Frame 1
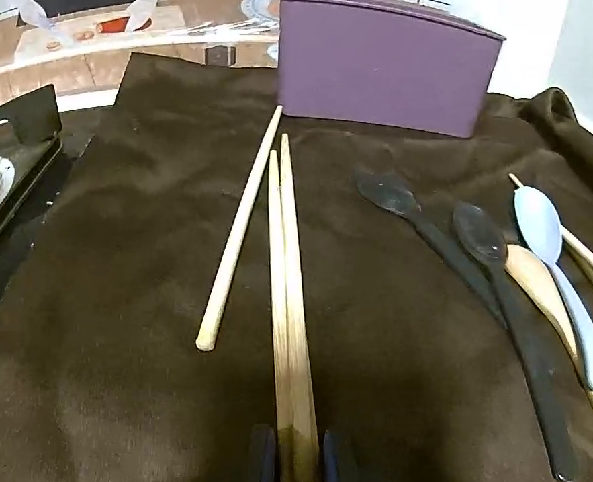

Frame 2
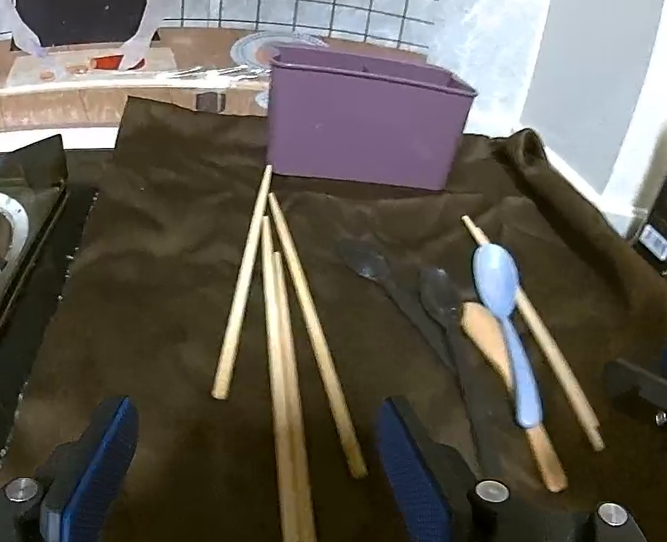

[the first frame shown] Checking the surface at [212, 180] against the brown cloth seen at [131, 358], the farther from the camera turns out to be the surface at [212, 180].
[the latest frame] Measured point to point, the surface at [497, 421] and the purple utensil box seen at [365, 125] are 26 centimetres apart.
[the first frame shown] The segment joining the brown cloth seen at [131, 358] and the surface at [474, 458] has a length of 13 centimetres.
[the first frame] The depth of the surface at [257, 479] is 8 centimetres.
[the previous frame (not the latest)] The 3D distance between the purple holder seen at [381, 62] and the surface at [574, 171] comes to 21 centimetres.
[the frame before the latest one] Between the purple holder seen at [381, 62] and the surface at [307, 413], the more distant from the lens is the purple holder seen at [381, 62].
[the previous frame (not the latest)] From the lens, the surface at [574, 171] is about 33 centimetres away.
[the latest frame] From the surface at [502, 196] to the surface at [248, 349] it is 32 centimetres.
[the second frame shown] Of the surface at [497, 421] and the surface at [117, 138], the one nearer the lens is the surface at [497, 421].
